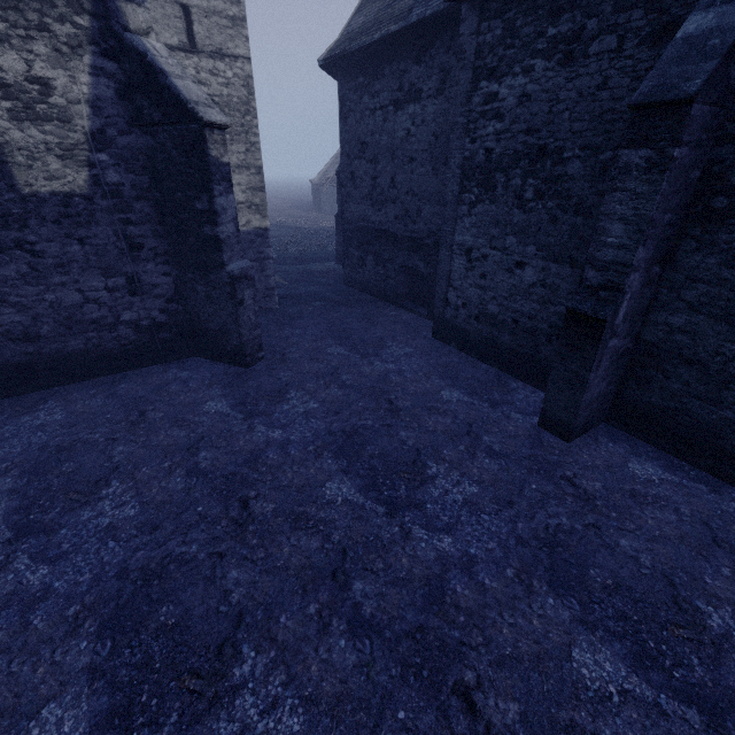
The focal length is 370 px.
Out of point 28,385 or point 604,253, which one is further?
point 28,385

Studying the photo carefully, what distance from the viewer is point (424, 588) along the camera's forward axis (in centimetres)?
404

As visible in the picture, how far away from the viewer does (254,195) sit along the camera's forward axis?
10586 mm

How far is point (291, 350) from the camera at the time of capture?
938 centimetres

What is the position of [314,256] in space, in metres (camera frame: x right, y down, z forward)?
(-2.88, -5.97, 19.81)

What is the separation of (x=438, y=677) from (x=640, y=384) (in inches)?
211

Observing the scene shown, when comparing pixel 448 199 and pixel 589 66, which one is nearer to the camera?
pixel 589 66

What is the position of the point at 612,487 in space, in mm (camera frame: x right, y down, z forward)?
(3568, 1746, 5348)

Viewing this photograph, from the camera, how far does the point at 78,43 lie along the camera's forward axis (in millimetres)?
6031

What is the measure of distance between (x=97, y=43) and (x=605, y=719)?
1104 cm

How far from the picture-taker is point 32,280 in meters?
6.88

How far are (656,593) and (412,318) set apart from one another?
864cm

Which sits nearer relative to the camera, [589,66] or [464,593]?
[464,593]

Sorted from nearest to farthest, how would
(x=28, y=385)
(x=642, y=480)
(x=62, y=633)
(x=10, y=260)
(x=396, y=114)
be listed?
(x=62, y=633), (x=642, y=480), (x=10, y=260), (x=28, y=385), (x=396, y=114)

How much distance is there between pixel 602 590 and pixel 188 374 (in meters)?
8.15

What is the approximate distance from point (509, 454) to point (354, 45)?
441 inches

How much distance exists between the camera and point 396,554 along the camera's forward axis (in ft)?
14.4

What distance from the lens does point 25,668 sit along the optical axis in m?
3.37

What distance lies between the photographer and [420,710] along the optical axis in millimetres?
3123

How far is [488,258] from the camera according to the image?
26.1 feet

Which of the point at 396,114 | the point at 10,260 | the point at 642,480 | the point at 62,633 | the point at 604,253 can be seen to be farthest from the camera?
the point at 396,114

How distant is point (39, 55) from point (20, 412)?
19.9 ft

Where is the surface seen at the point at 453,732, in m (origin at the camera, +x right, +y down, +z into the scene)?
(0.70, 2.98, 3.00)
